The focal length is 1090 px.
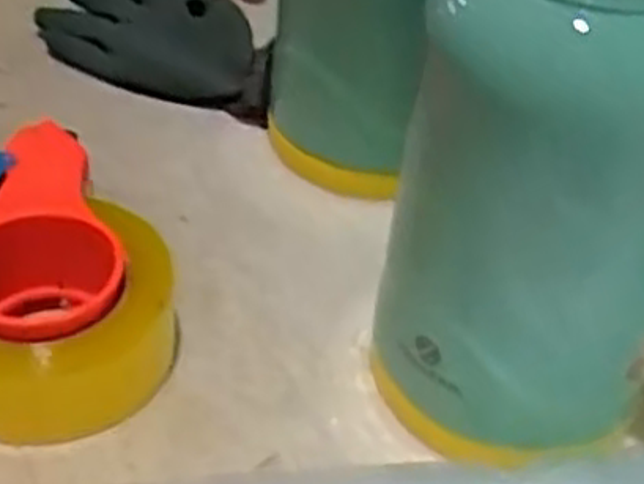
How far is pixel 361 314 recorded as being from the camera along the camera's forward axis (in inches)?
22.22

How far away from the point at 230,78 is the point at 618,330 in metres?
0.338

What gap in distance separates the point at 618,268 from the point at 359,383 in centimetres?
14.4

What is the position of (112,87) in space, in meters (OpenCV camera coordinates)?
(-0.142, -0.105, 0.736)

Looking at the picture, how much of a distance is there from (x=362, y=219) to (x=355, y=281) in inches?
2.16

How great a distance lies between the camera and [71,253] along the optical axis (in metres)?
0.541

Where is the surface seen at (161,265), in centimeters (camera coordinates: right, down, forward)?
(-7.7, 1.1, 52.6)

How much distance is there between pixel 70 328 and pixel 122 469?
6.6 cm

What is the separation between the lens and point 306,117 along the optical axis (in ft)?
2.274

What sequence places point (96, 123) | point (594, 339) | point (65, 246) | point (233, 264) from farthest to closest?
point (96, 123)
point (233, 264)
point (65, 246)
point (594, 339)

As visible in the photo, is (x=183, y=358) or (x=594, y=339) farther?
(x=183, y=358)

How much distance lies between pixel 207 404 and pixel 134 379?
0.134 feet

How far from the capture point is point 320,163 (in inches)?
25.70

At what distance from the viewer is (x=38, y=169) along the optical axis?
56.6 cm

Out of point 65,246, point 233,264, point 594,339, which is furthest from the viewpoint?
point 233,264

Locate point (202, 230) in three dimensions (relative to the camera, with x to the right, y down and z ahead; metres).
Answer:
(-0.069, -0.007, 0.631)

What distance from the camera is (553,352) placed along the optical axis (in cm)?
48.5

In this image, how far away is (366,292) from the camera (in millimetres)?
575

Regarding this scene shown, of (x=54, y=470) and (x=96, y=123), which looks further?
(x=96, y=123)

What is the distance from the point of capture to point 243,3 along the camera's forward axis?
2.708ft

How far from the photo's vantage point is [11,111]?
2.347 feet

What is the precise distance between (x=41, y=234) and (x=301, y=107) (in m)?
0.213

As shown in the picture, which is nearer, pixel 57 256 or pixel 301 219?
pixel 57 256
